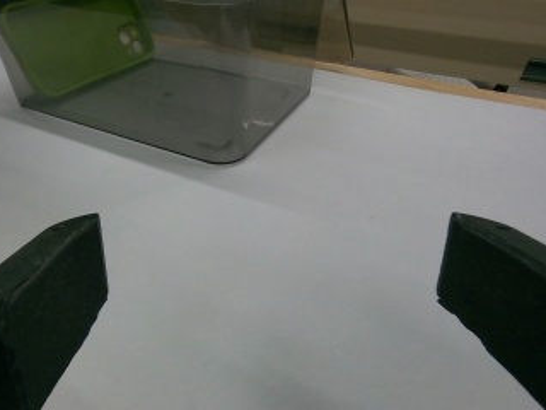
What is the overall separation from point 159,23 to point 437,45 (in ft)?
4.244

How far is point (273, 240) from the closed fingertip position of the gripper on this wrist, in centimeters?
8.4

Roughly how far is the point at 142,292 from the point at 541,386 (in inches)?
5.54

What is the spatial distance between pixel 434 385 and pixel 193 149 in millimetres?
184

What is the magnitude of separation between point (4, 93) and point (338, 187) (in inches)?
12.67

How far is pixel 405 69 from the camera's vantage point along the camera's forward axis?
1.356 metres

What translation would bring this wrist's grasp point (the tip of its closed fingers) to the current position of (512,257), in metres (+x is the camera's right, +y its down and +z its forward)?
(0.050, 0.002, -0.034)

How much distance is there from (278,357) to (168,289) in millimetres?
58

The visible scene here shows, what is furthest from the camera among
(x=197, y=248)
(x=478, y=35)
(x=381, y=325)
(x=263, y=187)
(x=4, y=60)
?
(x=478, y=35)

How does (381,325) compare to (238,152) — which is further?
(238,152)

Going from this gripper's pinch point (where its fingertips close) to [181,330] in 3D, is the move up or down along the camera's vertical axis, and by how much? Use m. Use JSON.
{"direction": "down", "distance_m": 0.043}

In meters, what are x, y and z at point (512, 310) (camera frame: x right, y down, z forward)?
(0.048, 0.021, 0.079)

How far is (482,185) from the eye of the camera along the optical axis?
0.250m

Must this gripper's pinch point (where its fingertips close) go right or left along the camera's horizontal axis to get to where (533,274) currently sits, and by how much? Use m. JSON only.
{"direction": "right", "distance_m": 0.051}

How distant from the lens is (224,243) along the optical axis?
0.628ft

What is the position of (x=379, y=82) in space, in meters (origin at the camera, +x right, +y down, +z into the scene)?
(0.107, -0.124, 0.387)

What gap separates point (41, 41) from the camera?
24.8cm

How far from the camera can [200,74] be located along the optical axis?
21.1 centimetres

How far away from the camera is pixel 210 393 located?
0.131m

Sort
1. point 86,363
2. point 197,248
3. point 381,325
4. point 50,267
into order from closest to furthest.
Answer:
point 50,267, point 86,363, point 381,325, point 197,248

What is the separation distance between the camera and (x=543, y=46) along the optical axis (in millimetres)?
1150

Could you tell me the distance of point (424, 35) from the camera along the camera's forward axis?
4.151 feet

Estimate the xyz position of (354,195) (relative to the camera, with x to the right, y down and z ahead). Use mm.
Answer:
(49, -6, 232)

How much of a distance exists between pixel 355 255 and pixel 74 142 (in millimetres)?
214

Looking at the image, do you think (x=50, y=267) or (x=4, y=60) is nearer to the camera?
(x=50, y=267)

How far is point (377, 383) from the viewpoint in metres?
0.140

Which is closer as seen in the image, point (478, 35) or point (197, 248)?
point (197, 248)
